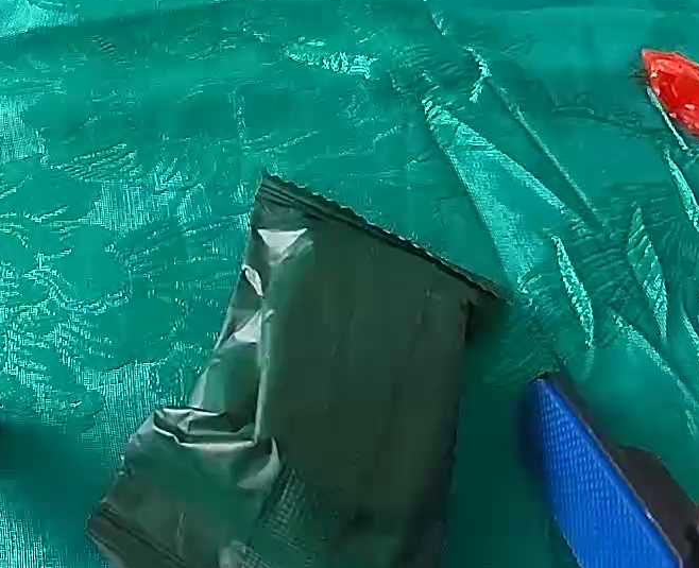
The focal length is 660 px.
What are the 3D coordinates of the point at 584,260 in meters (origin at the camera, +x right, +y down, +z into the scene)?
(0.051, -0.004, 0.136)

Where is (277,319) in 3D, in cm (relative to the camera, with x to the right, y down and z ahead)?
(-1.1, 0.5, 10.1)

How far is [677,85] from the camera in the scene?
0.161 metres

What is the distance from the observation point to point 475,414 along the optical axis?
116 mm

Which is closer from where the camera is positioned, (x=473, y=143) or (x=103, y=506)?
(x=103, y=506)

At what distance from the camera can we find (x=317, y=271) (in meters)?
0.108

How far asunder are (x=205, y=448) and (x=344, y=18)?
0.123 m

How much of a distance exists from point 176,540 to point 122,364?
0.036 m

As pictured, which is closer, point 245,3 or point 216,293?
point 216,293

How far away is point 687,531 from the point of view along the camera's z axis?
0.237 feet

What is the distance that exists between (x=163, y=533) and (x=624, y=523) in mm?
66

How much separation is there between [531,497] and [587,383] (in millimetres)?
26

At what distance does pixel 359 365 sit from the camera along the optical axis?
99mm

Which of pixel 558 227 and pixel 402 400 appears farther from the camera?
pixel 558 227

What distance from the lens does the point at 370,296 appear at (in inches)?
4.19

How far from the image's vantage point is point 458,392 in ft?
0.331

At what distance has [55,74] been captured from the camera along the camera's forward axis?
14.4 centimetres

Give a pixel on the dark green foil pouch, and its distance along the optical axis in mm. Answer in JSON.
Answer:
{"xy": [308, 446], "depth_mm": 91}
